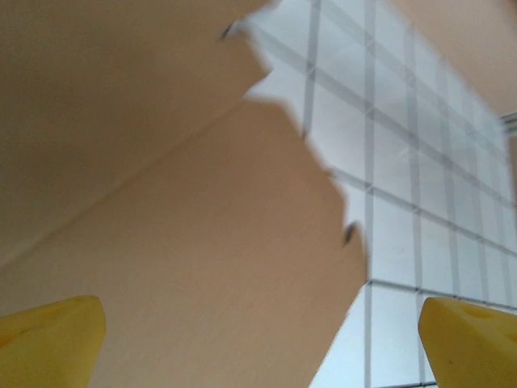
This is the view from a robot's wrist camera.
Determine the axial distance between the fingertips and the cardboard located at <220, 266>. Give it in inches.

4.4 in

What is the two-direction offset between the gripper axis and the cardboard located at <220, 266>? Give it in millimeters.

left 28 mm and down 73 mm

